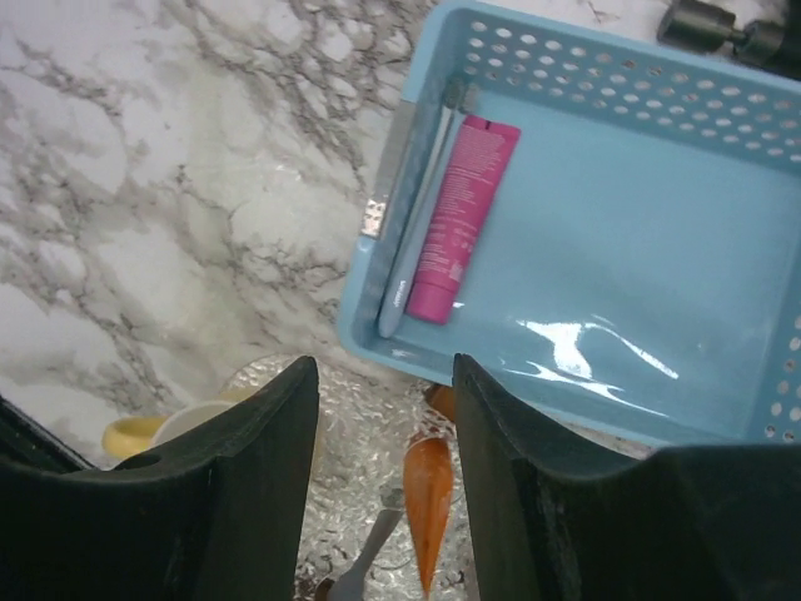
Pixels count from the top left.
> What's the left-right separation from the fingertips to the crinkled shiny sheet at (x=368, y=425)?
left by 1.9 centimeters
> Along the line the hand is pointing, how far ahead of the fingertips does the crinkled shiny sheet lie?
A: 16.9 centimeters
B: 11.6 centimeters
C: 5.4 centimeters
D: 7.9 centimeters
D
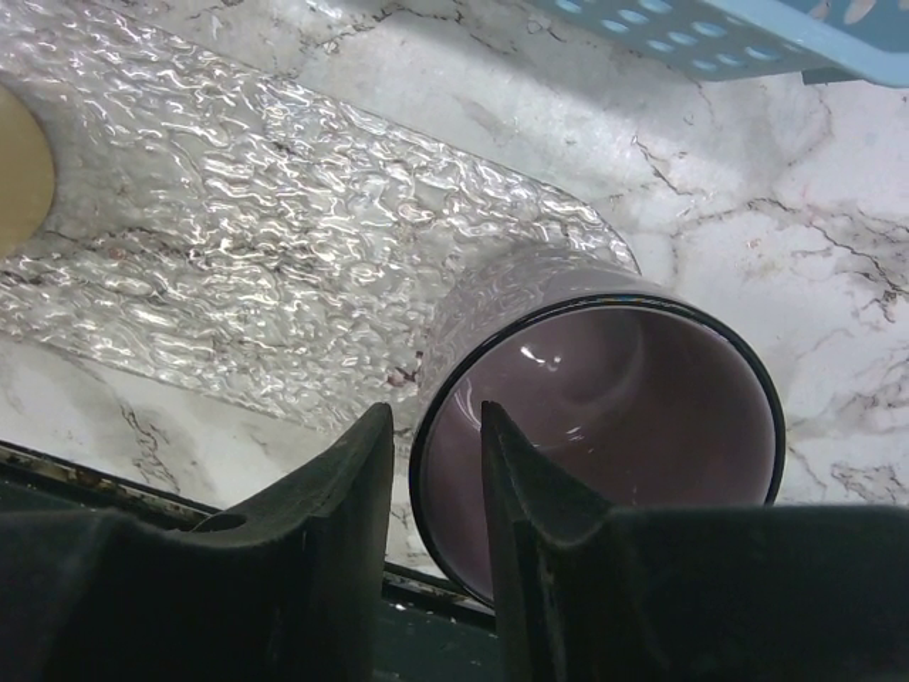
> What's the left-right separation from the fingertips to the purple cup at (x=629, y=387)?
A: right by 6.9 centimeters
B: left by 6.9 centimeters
A
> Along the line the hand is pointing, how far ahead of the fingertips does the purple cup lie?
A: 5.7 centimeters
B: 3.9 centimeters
B
